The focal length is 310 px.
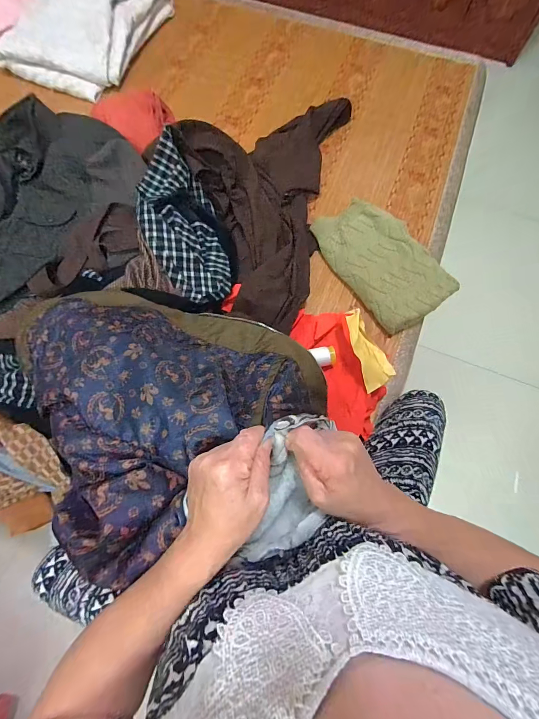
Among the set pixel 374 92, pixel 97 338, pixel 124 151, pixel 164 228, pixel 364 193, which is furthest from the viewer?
pixel 374 92

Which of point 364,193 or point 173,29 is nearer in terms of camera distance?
point 364,193

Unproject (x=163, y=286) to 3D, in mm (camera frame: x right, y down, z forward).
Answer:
(-199, -137, 589)

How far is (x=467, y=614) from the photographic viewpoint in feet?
0.69

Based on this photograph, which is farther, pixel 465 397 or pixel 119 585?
pixel 465 397

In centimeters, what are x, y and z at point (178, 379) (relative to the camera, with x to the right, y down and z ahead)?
(-10.8, 2.4, 37.4)

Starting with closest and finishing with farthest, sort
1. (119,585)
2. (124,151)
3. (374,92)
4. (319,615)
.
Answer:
(319,615) < (119,585) < (124,151) < (374,92)

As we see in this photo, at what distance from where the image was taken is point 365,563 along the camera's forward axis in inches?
9.65

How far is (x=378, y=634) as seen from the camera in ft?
0.63

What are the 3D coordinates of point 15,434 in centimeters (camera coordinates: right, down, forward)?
(-44.8, 13.2, 55.5)

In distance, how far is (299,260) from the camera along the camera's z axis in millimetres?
727

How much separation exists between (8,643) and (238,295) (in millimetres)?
1252

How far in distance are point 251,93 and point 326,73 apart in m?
0.26

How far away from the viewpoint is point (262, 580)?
27.1 centimetres

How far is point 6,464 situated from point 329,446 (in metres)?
0.59

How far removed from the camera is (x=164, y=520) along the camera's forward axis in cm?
31.6

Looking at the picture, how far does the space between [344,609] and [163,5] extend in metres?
1.63

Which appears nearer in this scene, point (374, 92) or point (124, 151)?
point (124, 151)

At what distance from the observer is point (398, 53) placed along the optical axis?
105.4cm

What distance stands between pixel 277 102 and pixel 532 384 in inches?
52.72

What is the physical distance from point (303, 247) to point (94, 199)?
46.3cm

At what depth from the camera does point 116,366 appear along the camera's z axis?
14.72 inches

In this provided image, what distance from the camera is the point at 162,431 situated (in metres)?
0.34
